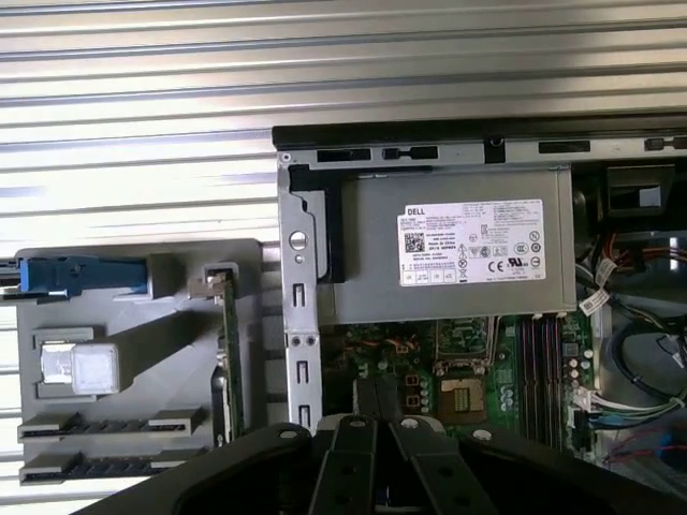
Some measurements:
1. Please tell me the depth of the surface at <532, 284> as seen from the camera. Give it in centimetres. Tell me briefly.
About 22 centimetres from the camera.
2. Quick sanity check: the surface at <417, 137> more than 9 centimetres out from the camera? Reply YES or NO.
YES
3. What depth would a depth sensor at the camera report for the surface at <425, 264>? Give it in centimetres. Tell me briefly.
Roughly 22 centimetres.
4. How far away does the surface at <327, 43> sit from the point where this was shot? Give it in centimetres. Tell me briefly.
37 centimetres from the camera.
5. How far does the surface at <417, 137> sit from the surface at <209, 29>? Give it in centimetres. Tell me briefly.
Roughly 27 centimetres.
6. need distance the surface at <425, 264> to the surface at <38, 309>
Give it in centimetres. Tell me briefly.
They're about 35 centimetres apart.
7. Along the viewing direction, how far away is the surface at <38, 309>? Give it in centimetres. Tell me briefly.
Estimated at 37 centimetres.
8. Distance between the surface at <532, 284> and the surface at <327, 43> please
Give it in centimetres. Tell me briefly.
roughly 28 centimetres
